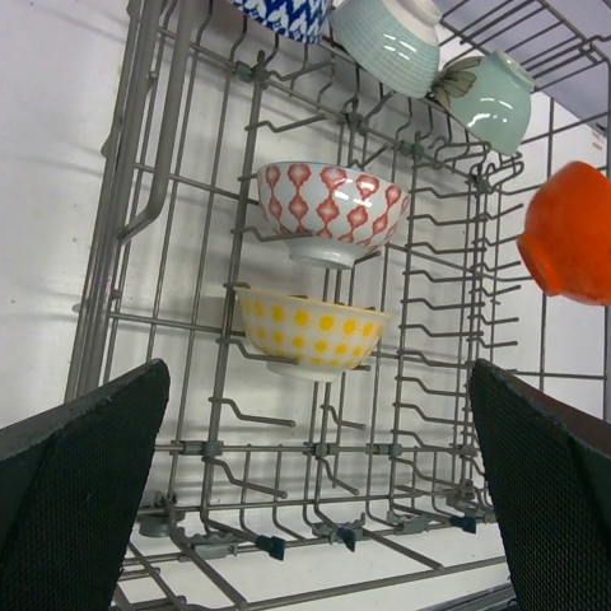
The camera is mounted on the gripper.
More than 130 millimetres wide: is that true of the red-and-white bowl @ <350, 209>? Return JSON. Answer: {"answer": false}
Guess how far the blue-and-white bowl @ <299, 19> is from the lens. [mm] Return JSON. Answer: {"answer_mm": 350}
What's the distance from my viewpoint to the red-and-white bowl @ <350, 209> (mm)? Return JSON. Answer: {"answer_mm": 326}
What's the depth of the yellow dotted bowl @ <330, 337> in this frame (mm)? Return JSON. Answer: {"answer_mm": 327}
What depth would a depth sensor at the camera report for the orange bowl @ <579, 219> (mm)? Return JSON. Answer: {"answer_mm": 335}
